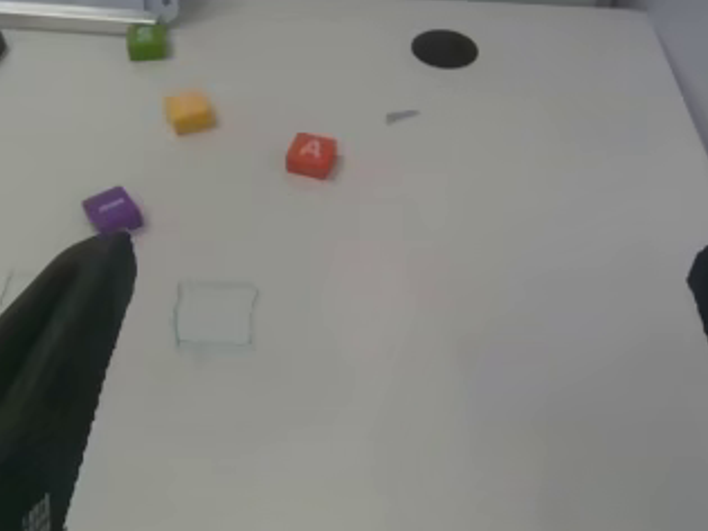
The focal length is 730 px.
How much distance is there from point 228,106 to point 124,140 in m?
0.086

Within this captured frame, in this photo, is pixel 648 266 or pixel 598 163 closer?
pixel 648 266

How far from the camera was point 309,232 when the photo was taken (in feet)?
1.658

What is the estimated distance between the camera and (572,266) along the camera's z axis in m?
0.493

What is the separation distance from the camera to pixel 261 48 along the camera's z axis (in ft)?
2.120

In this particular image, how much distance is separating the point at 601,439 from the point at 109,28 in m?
0.523

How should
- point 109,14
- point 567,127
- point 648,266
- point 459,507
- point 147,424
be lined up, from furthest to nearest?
point 109,14
point 567,127
point 648,266
point 147,424
point 459,507

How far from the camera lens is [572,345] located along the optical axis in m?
0.451

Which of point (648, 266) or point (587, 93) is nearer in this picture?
point (648, 266)

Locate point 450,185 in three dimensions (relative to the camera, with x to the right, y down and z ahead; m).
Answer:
(0.071, -0.058, 0.541)

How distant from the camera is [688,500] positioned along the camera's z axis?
1.268 feet

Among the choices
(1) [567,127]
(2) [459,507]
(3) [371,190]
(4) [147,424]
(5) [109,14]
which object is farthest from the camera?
(5) [109,14]

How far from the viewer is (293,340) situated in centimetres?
44.7

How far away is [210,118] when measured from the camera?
566 mm

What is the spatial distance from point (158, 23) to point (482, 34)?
0.287 metres

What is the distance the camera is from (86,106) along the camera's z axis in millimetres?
584

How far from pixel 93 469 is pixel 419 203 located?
11.00 inches

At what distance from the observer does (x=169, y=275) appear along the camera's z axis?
475 mm

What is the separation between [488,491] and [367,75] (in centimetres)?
37.4

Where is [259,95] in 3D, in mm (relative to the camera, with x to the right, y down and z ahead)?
(-77, -138, 601)

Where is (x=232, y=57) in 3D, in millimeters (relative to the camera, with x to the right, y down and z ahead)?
(-104, -178, 635)

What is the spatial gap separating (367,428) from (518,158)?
26.0 centimetres

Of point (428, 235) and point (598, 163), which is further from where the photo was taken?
point (598, 163)
